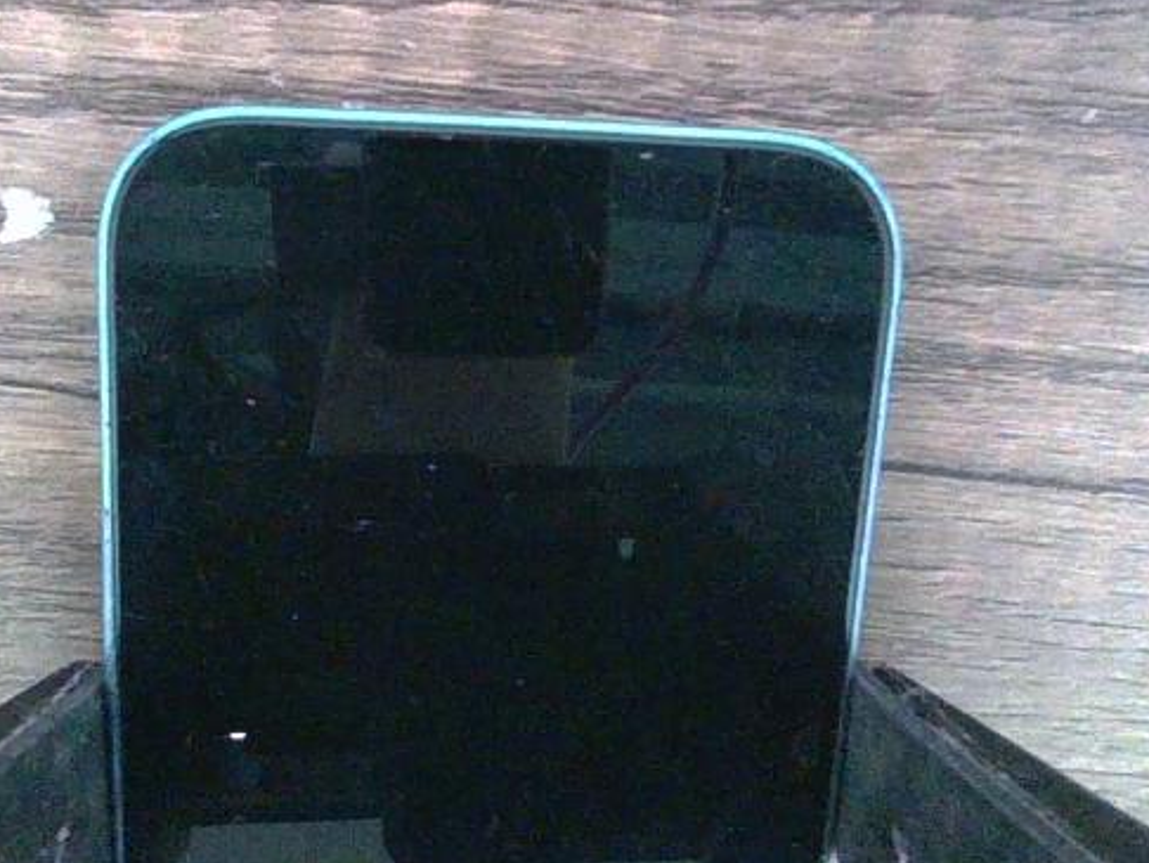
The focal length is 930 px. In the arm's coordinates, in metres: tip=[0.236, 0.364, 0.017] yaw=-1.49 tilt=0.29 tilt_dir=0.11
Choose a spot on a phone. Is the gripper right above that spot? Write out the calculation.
Phone: at (495, 410)
Where the gripper would land: (481, 725)
Error right in the image ≈ 0.001 m
Error up in the image ≈ 0.034 m
Image right, in the arm's axes = (cos(yaw), sin(yaw)) = (cos(-1.49), sin(-1.49)) = (0.081, -0.997)
Image up, in the arm's axes = (-sin(yaw), cos(yaw)) = (0.997, 0.081)
Move = error right * image right + error up * image up = 0.001 * (0.081, -0.997) + 0.034 * (0.997, 0.081) = (0.034, 0.002) m
New position = tip + move = (0.236, 0.364) + (0.034, 0.002) = (0.270, 0.366) m
Length of the move = sqrt(0.034^2 + 0.002^2) = 0.034 m
Lined up (within 0.02 m)? 0.034 >= 0.02, so no
